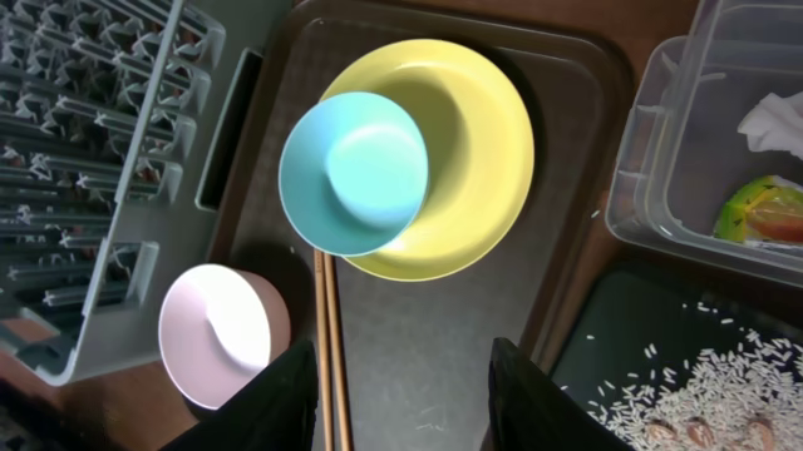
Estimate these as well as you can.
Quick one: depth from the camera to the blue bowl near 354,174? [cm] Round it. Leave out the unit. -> 34
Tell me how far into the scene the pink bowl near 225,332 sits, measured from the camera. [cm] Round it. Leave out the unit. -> 38
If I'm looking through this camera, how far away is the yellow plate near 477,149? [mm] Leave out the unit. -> 309
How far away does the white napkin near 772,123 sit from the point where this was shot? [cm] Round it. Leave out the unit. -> 23
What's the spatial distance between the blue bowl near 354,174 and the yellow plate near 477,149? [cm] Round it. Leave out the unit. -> 10
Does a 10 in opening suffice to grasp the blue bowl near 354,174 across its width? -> yep
